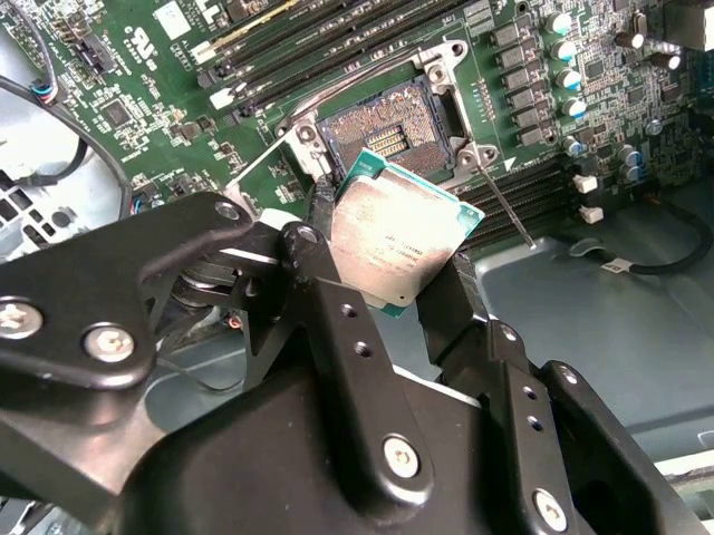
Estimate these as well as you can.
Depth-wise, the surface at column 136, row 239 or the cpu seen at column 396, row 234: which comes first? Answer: Pretty sure it's the surface at column 136, row 239.
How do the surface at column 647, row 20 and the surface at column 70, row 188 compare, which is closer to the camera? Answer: That's the surface at column 647, row 20.
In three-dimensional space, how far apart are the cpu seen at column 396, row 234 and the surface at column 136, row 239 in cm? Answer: My estimate is 8.0 cm.
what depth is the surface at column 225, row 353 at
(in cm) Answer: 31.4 cm.
